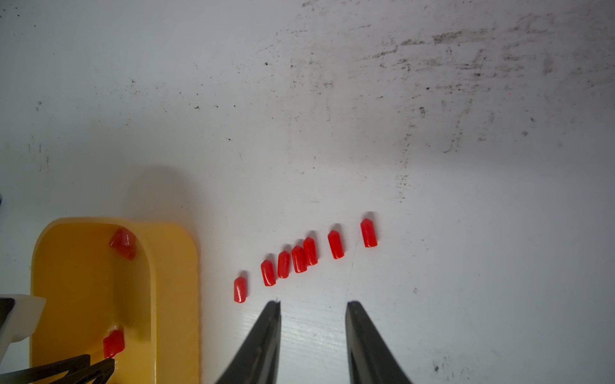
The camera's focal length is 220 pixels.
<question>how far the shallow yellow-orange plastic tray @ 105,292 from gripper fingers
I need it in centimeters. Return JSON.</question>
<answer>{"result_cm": 32.4}</answer>
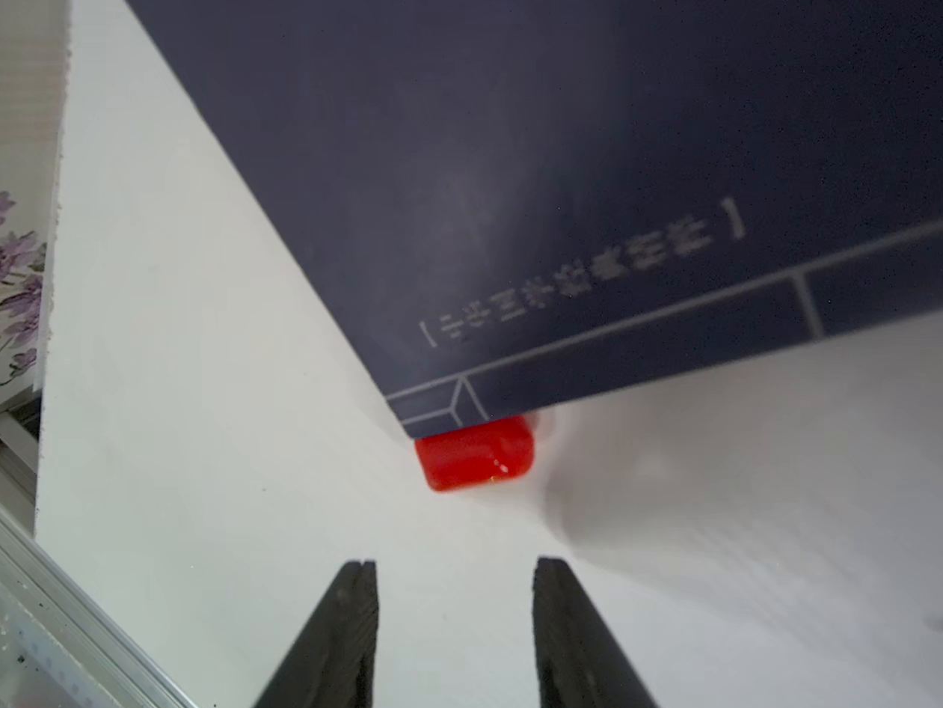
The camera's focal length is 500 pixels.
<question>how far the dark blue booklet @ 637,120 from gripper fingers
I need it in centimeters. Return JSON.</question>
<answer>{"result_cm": 8.2}</answer>
